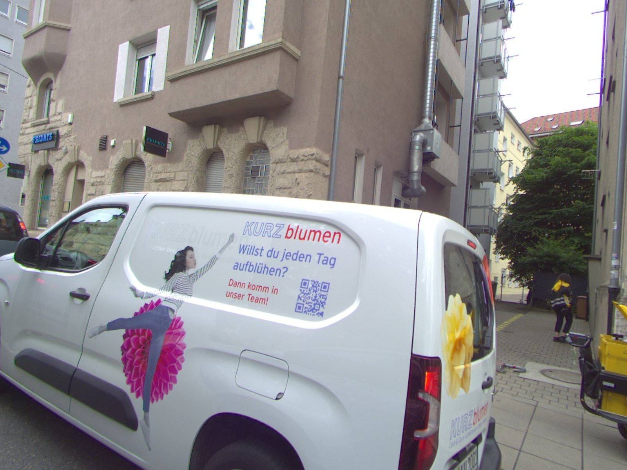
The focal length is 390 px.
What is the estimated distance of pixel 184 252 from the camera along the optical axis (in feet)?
7.44

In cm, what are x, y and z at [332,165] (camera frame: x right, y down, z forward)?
(40, -138, 801)

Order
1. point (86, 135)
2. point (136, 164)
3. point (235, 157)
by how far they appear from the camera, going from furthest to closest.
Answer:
1. point (86, 135)
2. point (136, 164)
3. point (235, 157)

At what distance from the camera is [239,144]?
9.02 metres

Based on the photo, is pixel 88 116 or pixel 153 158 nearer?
pixel 153 158

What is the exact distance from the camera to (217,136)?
9.46m

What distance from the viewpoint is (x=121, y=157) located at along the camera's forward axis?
11974 millimetres

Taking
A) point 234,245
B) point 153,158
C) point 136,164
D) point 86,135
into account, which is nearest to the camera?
point 234,245

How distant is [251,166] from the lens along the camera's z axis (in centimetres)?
889

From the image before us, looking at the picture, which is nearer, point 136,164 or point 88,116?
point 136,164

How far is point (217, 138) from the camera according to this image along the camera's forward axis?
946 cm

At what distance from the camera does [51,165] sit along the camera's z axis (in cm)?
1464

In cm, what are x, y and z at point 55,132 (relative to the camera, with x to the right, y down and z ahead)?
(-906, -347, 1441)

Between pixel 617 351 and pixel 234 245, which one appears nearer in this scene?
pixel 234 245

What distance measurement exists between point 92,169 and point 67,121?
2.62m

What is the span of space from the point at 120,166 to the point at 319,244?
39.3 feet

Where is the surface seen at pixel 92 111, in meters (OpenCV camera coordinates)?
(-7.18, -3.86, 13.25)

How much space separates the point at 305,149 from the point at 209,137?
2.94 meters

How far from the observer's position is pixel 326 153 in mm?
7930

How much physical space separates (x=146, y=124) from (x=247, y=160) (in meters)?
4.13

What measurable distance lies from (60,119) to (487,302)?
16420 millimetres

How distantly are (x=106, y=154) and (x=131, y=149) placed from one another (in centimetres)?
148

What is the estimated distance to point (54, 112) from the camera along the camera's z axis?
14.8 m
